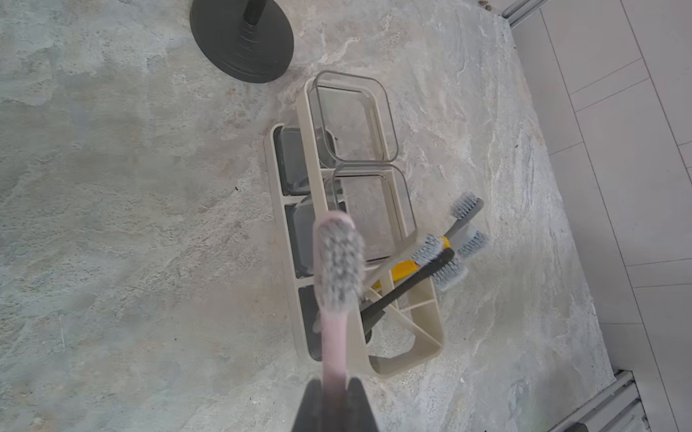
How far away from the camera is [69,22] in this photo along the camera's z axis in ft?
0.887

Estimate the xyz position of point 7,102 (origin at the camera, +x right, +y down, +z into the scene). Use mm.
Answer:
(-255, -81, 238)

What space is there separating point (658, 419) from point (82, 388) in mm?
858

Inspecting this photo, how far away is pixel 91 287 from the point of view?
0.799 ft

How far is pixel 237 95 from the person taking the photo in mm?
340

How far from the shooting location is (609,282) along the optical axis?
25.89 inches

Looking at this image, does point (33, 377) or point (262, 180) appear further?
point (262, 180)

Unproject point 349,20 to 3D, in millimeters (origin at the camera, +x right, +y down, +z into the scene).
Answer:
(3, -257, 456)

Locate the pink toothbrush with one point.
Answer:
(338,258)

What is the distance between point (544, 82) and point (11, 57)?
842 mm

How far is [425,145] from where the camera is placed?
1.574ft

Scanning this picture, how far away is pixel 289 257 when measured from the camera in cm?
31.7

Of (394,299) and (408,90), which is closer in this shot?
(394,299)

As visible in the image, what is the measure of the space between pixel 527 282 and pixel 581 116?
0.359 m

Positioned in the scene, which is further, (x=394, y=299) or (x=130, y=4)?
(x=130, y=4)

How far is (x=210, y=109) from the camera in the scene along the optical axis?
1.054 ft

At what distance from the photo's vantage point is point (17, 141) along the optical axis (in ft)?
0.777

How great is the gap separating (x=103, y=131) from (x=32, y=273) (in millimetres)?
113
